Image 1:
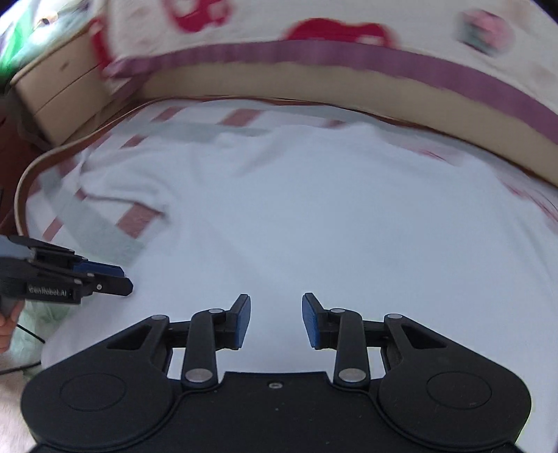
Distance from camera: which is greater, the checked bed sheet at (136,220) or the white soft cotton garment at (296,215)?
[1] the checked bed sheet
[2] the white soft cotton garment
[1]
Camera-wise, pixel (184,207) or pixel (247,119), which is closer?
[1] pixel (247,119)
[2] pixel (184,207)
[2]
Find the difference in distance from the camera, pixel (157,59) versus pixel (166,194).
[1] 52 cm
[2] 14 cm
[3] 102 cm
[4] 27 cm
[2]
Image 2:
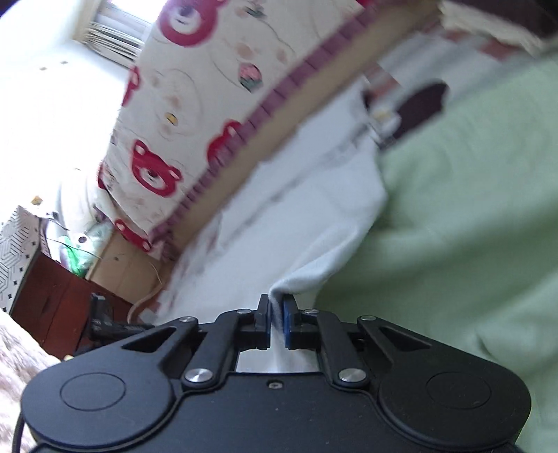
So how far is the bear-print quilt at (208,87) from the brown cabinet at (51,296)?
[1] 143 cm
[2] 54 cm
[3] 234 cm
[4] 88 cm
[4]
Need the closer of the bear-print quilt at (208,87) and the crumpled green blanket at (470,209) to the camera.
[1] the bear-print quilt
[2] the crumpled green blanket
[2]
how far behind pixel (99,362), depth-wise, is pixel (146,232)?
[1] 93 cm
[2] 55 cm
[1]
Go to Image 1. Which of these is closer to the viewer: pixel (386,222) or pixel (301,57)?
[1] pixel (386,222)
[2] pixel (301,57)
[1]
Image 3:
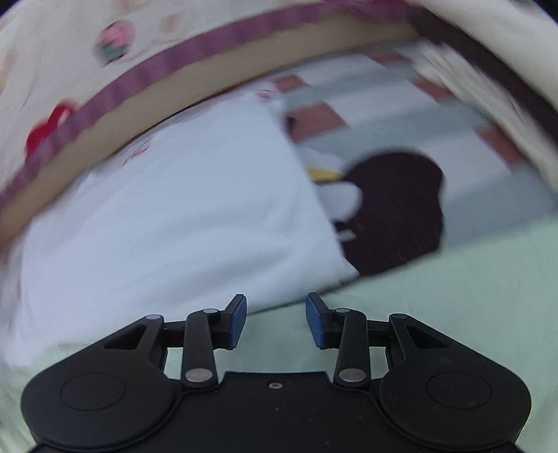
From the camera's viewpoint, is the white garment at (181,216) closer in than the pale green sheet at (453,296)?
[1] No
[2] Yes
[1]
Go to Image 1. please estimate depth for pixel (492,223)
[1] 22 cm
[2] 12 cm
[1]
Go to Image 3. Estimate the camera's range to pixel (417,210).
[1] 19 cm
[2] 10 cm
[1]
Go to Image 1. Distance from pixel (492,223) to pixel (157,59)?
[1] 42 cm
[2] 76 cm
[2]
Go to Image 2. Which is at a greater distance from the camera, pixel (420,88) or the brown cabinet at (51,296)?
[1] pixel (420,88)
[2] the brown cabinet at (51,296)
[2]
